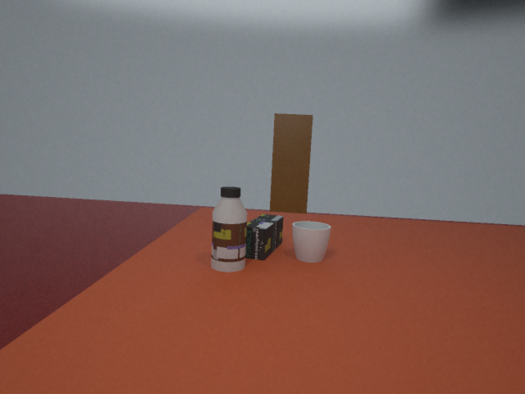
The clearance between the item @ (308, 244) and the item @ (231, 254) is 3.4 inches.
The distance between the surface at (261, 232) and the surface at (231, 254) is 3.0 inches.
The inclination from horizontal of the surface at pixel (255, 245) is 90°.
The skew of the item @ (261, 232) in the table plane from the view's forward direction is 17°.
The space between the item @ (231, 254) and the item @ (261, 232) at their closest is 0.9 inches.
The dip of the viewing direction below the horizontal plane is 8°.
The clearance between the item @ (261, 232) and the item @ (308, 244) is 1.3 inches.
